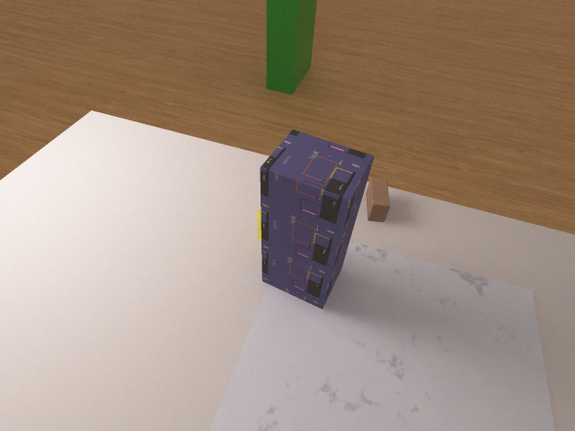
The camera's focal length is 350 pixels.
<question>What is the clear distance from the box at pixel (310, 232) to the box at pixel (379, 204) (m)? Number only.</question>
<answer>0.089</answer>
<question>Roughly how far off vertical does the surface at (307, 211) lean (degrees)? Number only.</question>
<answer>0</answer>
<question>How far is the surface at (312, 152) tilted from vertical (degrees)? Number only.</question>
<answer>90</answer>
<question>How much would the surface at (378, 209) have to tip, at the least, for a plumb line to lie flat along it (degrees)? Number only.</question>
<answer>2</answer>
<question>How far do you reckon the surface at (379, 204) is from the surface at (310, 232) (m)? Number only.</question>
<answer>0.179</answer>
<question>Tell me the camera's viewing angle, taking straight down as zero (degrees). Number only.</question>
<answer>41</answer>
